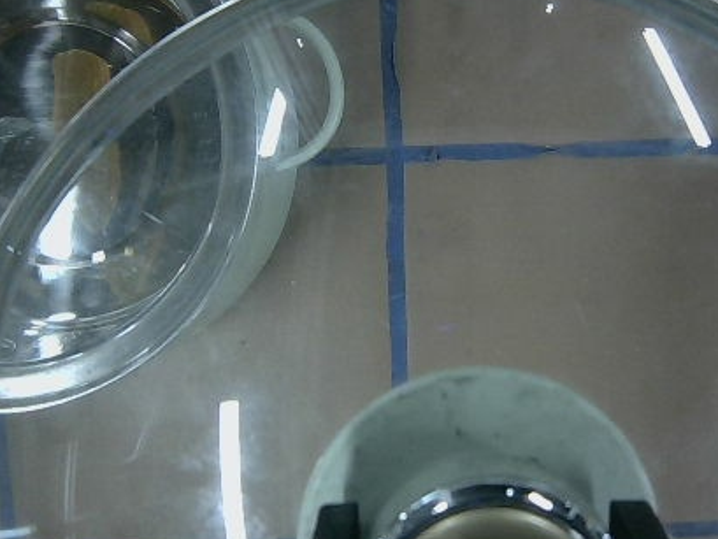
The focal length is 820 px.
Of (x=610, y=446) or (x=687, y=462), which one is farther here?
(x=687, y=462)

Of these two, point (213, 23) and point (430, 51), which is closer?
point (213, 23)

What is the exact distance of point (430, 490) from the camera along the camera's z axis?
0.14 metres

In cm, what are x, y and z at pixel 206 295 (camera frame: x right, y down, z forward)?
(-6.6, 1.1, 36.4)

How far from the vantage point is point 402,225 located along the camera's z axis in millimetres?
482

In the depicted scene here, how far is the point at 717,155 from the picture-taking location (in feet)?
1.53

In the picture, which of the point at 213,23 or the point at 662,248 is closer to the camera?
the point at 213,23

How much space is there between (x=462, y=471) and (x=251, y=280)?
31.1cm

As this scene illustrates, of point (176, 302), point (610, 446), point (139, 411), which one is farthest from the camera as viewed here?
point (139, 411)

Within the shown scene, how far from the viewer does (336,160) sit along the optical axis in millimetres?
478

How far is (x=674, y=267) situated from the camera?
47.8 cm

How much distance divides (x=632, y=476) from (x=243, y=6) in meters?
0.13

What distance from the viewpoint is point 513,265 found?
0.48 m

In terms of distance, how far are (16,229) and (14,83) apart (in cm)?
29.6

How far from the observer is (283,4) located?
17.9 centimetres

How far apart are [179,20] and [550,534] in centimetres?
35.4

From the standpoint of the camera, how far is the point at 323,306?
1.608ft

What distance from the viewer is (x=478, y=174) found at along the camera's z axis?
0.48m

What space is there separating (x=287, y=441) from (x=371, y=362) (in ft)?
0.22

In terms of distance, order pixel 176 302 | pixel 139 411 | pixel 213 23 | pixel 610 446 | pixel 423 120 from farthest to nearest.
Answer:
pixel 423 120, pixel 139 411, pixel 176 302, pixel 213 23, pixel 610 446

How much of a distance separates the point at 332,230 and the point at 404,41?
0.386ft

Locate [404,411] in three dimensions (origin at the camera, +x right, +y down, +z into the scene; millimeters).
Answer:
(9, 26, 152)

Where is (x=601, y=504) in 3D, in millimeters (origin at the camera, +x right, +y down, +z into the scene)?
(44, 43, 146)
